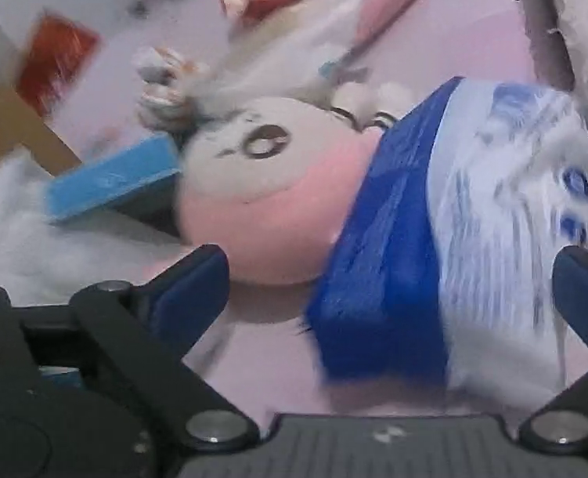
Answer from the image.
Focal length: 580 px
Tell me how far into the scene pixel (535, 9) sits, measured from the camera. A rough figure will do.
29cm
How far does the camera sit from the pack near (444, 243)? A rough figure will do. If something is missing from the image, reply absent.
17cm
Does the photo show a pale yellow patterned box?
no
